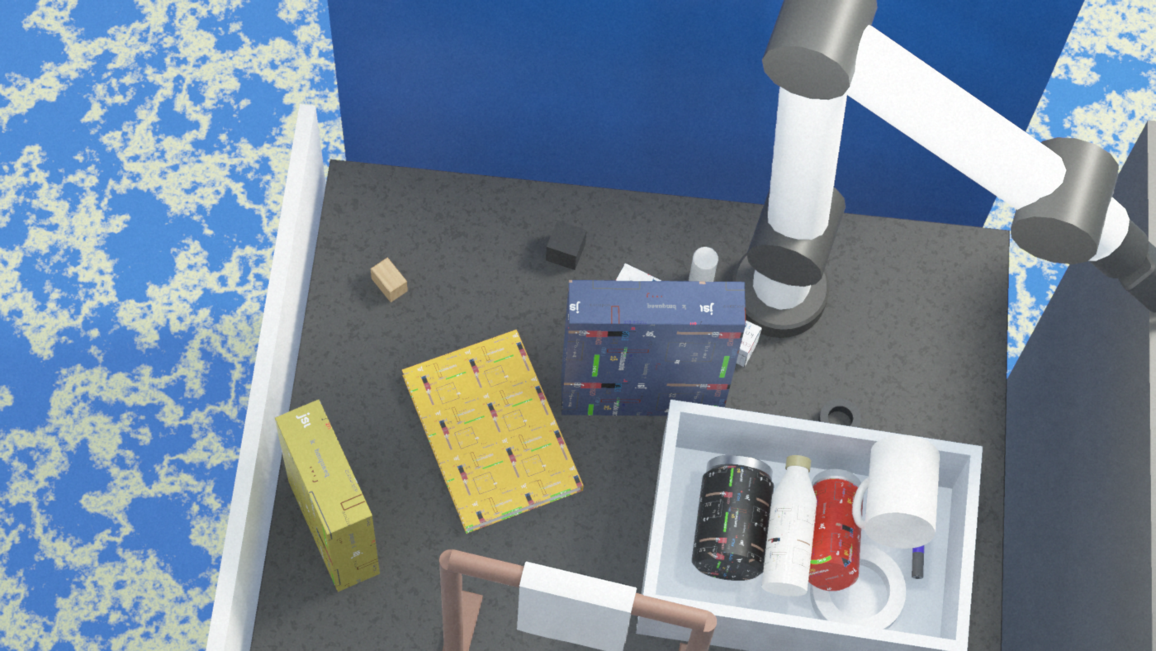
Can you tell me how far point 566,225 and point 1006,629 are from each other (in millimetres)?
909

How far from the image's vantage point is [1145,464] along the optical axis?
2546 mm

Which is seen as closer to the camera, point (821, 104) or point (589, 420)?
point (821, 104)

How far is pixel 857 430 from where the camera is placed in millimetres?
2717

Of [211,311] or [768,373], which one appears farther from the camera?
[211,311]

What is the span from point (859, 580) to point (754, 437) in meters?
0.22

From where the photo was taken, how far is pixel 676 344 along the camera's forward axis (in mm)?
2640

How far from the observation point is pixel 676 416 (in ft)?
8.91

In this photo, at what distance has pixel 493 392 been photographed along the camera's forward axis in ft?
9.28

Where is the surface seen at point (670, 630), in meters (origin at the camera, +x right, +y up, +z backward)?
(0.110, -0.366, -2.695)

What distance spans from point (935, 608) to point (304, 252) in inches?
36.29

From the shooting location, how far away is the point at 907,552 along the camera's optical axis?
277.9 cm

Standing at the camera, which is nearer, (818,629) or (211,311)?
(818,629)

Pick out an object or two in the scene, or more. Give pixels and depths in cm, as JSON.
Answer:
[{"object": "bottle", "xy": [790, 531], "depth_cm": 265.0}, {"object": "jar", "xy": [835, 531], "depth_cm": 268.5}]

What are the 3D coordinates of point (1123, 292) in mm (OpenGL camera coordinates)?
(664, 41, -2740)

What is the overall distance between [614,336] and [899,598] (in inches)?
19.04

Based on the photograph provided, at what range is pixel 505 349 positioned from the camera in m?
2.85

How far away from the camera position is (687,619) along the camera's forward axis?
2.34 meters
